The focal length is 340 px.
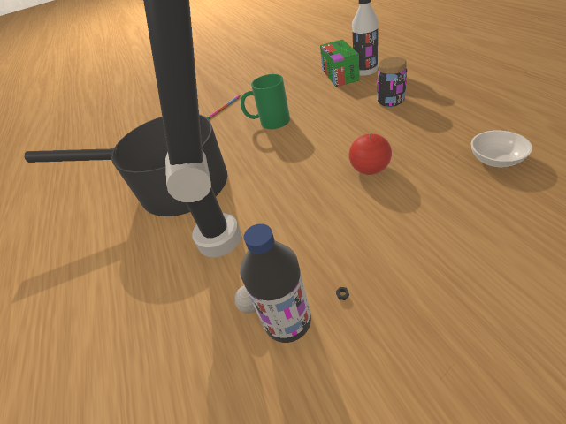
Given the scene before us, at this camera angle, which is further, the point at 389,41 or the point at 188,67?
the point at 389,41

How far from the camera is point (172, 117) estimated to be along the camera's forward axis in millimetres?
420

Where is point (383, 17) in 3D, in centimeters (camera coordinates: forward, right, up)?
(125.4, 36.6, 71.2)

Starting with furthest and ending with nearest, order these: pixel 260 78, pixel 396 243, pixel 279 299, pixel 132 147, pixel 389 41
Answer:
1. pixel 389 41
2. pixel 260 78
3. pixel 132 147
4. pixel 396 243
5. pixel 279 299

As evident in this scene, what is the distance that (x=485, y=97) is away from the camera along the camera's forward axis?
30.61 inches

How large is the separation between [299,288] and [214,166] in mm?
360

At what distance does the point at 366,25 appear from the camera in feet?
2.84

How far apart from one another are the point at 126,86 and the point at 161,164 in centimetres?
61.3

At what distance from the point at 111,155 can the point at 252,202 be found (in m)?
0.28

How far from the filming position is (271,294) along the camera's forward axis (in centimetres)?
37.3

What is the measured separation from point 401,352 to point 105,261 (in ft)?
1.70

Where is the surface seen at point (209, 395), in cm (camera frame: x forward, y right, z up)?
(42.7, -9.2, -22.8)

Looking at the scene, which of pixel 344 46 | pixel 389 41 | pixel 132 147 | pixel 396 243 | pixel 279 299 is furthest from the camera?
pixel 389 41

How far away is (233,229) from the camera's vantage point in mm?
576

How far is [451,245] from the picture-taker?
1.701 feet

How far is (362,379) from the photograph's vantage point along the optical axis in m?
0.41

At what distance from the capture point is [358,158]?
0.62m

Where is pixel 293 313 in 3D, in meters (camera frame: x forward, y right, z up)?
(0.412, 0.012, -0.121)

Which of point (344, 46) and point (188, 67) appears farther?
point (344, 46)

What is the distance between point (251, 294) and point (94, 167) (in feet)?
2.23

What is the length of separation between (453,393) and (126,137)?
0.70 metres

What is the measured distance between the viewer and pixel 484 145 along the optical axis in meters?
0.65
